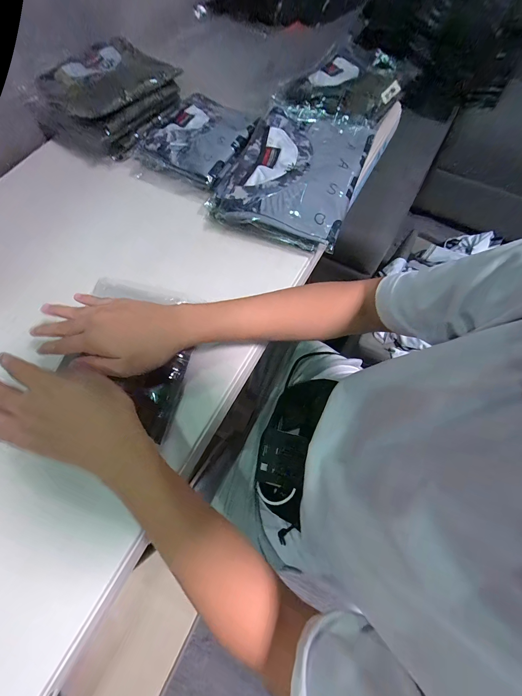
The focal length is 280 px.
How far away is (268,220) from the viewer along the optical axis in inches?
17.51

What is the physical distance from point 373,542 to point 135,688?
109.6 cm

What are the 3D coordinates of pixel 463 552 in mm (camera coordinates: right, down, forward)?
(135, 136, 188)

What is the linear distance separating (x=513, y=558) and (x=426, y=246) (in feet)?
3.762

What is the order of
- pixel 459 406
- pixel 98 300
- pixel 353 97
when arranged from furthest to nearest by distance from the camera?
1. pixel 353 97
2. pixel 98 300
3. pixel 459 406

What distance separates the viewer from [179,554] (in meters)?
0.262

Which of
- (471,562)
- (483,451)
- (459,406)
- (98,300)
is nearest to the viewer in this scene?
(471,562)

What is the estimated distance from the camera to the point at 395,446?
28.7 centimetres

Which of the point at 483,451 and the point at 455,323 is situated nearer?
the point at 483,451

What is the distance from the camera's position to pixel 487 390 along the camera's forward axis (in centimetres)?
21.5

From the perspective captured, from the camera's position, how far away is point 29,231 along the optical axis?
23.28 inches

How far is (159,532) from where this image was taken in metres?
0.260

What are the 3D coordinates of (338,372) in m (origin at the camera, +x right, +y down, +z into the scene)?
(0.159, 0.049, 0.576)

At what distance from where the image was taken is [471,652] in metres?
0.159

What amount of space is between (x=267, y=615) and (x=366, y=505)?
13.7 centimetres

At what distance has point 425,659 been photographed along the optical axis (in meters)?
0.174

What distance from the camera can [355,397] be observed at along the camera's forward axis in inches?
14.56

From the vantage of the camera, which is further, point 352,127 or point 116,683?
point 116,683

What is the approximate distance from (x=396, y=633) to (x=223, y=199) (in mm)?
539

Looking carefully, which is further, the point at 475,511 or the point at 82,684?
the point at 82,684

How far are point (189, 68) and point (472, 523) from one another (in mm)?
1423

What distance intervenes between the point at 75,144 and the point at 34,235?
0.204m

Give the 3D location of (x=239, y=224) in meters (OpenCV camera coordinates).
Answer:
(-0.036, -0.205, 0.466)
